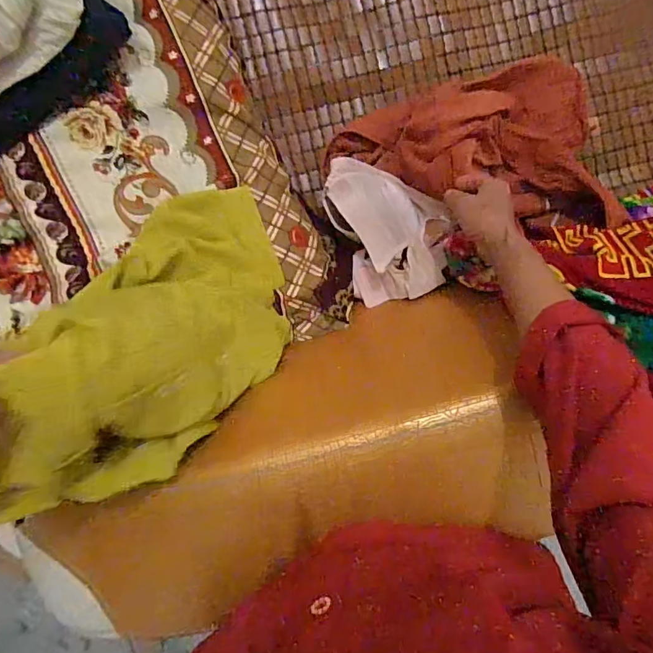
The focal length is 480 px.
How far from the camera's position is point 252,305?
557 millimetres

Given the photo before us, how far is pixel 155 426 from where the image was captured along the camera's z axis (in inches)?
16.50

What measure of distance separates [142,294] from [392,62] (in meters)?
0.49

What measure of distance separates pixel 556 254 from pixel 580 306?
0.817ft

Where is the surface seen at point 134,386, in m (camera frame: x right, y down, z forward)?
(-0.148, 0.045, 0.397)

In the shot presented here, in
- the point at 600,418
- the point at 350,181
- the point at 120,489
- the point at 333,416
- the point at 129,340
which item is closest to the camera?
the point at 600,418

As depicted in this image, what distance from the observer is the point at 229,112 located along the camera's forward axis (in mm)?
572

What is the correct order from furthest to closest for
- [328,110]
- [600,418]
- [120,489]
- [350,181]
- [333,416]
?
[328,110]
[350,181]
[333,416]
[120,489]
[600,418]

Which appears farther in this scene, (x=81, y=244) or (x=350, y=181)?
(x=350, y=181)

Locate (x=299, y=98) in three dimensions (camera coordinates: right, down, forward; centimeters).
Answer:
(-3.8, -32.5, 66.0)

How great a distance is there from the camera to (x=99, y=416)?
1.260ft

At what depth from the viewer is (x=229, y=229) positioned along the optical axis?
0.56 m

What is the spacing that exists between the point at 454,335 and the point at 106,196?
419 mm

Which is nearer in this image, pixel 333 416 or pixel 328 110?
pixel 333 416

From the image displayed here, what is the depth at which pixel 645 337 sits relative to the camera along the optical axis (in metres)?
0.45

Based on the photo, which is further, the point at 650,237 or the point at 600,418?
the point at 650,237

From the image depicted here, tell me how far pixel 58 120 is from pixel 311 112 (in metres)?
0.31

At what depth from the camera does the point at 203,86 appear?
554 mm

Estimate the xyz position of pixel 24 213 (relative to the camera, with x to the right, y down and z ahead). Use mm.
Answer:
(-310, -120, 519)

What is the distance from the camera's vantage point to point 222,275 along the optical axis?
21.40 inches

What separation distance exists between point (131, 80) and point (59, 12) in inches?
3.85

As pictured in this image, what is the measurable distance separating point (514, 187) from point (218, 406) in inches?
18.78

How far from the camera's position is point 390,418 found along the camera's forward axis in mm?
512
